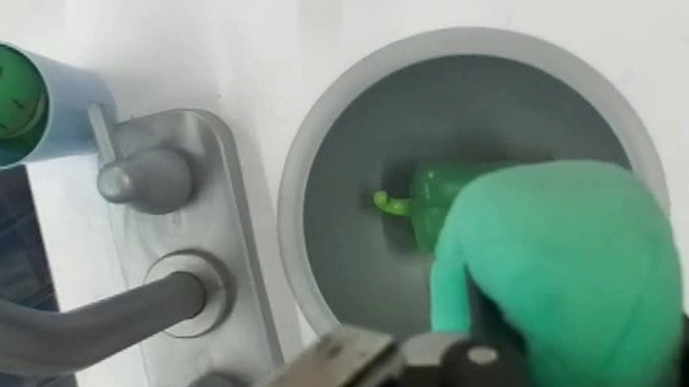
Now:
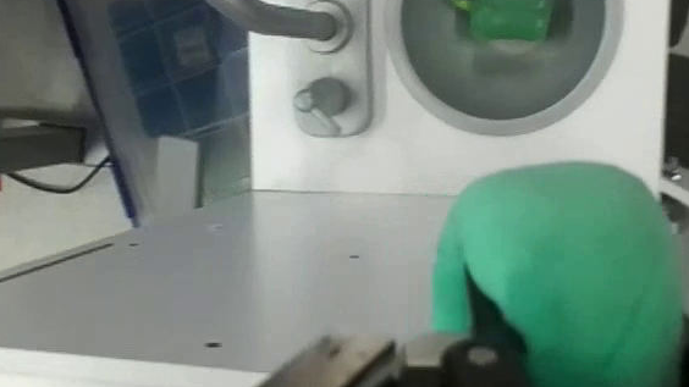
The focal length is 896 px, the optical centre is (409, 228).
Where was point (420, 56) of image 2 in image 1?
[348, 302]
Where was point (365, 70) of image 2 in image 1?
[267, 341]
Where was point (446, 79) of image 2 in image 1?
[396, 329]
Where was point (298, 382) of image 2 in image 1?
on the gripper
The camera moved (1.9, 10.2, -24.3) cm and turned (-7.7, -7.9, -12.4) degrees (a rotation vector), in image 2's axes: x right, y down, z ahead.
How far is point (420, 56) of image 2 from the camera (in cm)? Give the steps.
Match in image 1: (348, 302)
Lens distortion: small
With the camera's turn undone = (348, 302) rotated by (7.7, 7.9, 12.4) degrees = (470, 181)
Shift in y = 181 − 56 = 125 px
Pixels from centre = 181 − 228 = -47 px
Depth = (focal length × move down − pixels from centre × move ahead) / shift = (896 × 10.2 − (-47) × (-24.3)) / 125 = (9139.2 − 1142.1) / 125 = 7997.1 / 125 = 64.0 cm
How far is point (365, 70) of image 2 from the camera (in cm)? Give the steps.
Match in image 1: (267, 341)
Lens distortion: small
With the camera's turn undone = (267, 341) rotated by (7.7, 7.9, 12.4) degrees = (384, 201)
Shift in y = 201 − 70 = 131 px
Pixels from centre = 201 − 228 = -27 px
Depth = (focal length × move down − pixels from centre × move ahead) / shift = (896 × 10.2 − (-27) × (-24.3)) / 131 = (9139.2 − 656.1) / 131 = 8483.1 / 131 = 64.8 cm
